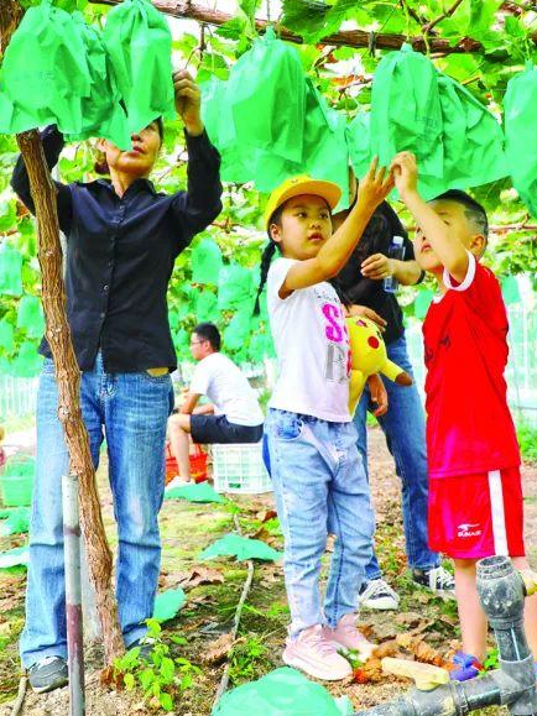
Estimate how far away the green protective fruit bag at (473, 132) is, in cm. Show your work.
Opposite edges: (445, 75), (442, 191)
Actual size ≈ 28.8 cm
Size in pixels = √((445 - 442)² + (191 - 75)²) = 116 px
Focal length ≈ 720 px
Depth = focal length × actual size / size in pixels = 720 × 28.8 / 116 = 178.8 cm
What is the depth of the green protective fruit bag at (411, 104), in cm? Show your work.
Opposite edges: (425, 55), (424, 175)
Actual size ≈ 28.5 cm
Size in pixels = √((425 - 424)² + (175 - 55)²) = 120 px
Depth = focal length × actual size / size in pixels = 720 × 28.5 / 120 = 171.0 cm
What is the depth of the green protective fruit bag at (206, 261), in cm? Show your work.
Opposite edges: (206, 236), (206, 284)
Actual size ≈ 34.4 cm
Size in pixels = 284 - 236 = 48 px
Depth = focal length × actual size / size in pixels = 720 × 34.4 / 48 = 516.0 cm
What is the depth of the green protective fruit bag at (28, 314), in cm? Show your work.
Opposite edges: (29, 294), (31, 338)
Actual size ≈ 38.0 cm
Size in pixels = √((31 - 29)² + (338 - 294)²) = 44 px
Depth = focal length × actual size / size in pixels = 720 × 38.0 / 44 = 621.8 cm
